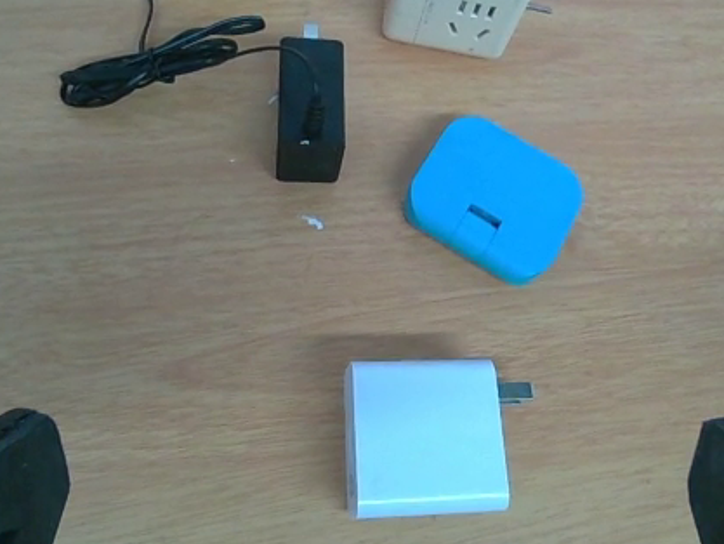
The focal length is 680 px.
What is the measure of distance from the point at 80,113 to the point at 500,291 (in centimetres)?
18.9

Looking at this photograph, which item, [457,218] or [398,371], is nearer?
[398,371]

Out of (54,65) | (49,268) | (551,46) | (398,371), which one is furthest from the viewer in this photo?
(551,46)

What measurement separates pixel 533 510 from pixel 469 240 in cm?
10.1

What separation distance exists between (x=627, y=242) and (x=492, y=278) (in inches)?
2.59

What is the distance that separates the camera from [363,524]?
243 mm

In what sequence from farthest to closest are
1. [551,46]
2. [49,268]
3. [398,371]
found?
[551,46] > [49,268] > [398,371]

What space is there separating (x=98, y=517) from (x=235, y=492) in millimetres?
45

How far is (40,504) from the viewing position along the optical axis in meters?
0.093

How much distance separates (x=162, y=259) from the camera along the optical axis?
264 mm

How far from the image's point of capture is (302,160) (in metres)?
0.264

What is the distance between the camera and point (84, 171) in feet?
0.891

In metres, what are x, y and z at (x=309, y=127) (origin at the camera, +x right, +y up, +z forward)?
(-0.019, 0.054, 0.249)

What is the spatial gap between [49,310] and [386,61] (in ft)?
0.581

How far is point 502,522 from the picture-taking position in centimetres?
24.9

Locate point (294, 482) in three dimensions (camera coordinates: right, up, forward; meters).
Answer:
(-0.023, -0.073, 0.245)

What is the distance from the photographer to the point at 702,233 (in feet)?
0.985

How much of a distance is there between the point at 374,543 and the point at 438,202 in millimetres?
126

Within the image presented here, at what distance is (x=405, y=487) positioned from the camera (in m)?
0.221

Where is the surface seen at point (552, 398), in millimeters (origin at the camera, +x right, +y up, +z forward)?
(74, -48, 266)

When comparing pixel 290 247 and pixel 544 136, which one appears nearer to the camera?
pixel 290 247

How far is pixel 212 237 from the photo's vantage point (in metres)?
0.270
